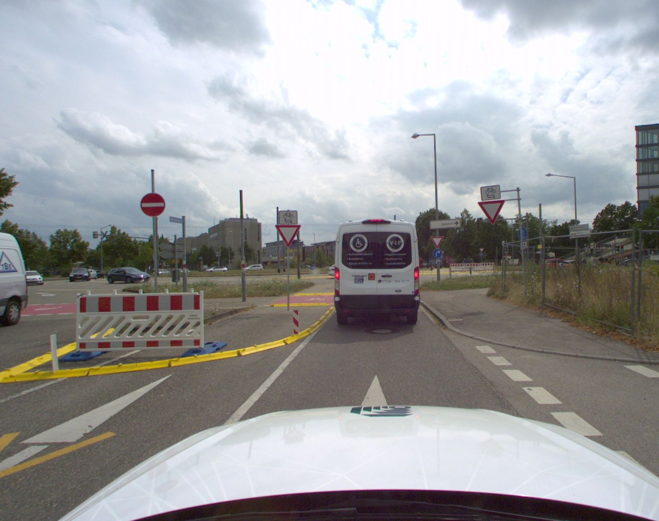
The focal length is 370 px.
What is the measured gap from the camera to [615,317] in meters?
6.30

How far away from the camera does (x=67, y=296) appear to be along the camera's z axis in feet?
79.0

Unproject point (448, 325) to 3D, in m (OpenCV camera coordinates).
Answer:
(2.81, 1.51, 8.29)

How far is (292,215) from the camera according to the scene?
12335 millimetres

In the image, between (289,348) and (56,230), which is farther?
(56,230)

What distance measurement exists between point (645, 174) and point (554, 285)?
87.3 m

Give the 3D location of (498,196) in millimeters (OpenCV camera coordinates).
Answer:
(5386, -1977, 11082)

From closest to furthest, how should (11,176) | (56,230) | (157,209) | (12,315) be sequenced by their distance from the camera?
(157,209), (12,315), (11,176), (56,230)

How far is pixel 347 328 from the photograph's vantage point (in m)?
8.42

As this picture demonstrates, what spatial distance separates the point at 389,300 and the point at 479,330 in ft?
6.72

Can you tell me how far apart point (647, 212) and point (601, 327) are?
242 feet

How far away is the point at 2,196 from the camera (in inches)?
976

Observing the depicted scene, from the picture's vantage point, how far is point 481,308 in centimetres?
1009

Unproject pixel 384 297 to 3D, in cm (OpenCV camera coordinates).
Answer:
(124, 80, 796)

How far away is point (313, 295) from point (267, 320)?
23.7 ft

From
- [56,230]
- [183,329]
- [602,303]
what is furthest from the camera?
[56,230]

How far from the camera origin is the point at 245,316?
11.3 meters

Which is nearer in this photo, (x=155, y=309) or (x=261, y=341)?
(x=155, y=309)

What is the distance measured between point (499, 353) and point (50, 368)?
701 cm

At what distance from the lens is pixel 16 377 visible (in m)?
5.66

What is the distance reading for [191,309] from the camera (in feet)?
21.0

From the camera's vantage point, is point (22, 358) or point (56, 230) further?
point (56, 230)

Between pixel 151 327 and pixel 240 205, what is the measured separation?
307 inches
